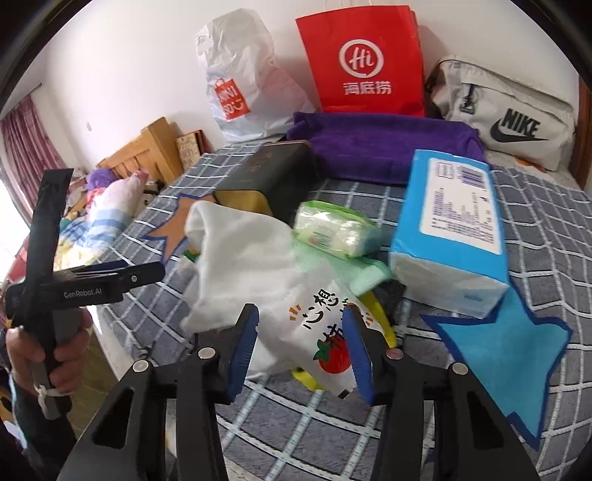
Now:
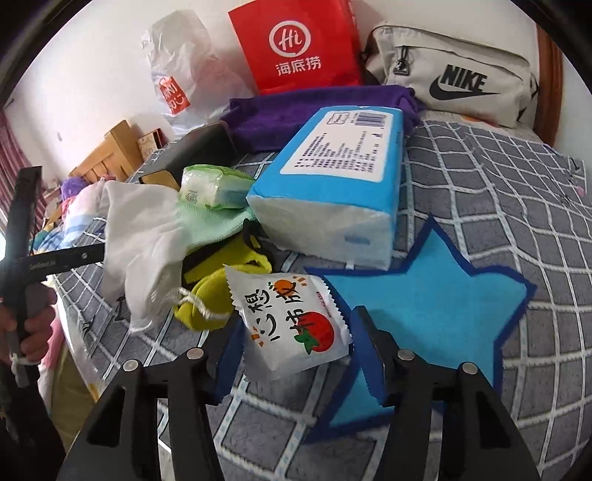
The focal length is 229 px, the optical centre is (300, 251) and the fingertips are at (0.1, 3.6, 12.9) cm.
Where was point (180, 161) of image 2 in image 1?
[270, 183]
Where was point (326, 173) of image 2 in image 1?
[462, 241]
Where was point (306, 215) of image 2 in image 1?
[442, 276]
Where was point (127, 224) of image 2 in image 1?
[231, 260]
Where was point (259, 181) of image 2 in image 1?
[400, 236]
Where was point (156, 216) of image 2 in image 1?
[272, 256]
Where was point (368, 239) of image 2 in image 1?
[482, 298]
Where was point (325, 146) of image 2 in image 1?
[450, 206]
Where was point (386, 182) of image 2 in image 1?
[503, 255]
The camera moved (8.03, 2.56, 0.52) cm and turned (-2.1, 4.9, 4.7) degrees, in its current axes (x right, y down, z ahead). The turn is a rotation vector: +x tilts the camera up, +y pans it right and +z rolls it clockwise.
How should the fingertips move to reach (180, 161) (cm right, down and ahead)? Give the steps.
Same point in image 1: (270, 183)
Lens distortion: too large to triangulate
Depth by eye ≈ 21.4 cm
Right of the camera ≈ -13.4 cm
Down from the camera ≈ -10.1 cm
Offset = (right, down, depth) - fingertips = (-13.4, -10.1, 21.4) - (0.1, 3.6, 12.9) = (-13.5, -13.7, 8.5) cm
Between the fingers? no
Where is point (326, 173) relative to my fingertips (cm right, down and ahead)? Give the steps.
Same point in image 1: (462, 241)
Lens distortion: too large to triangulate
Depth by eye ≈ 12.7 cm
Right of the camera ≈ 1.5 cm
Down from the camera ≈ -4.5 cm
Offset = (right, down, depth) - fingertips = (1.5, -4.5, 12.7) - (0.1, 3.6, 12.9) = (1.4, -8.1, -0.2) cm
Between the fingers? no
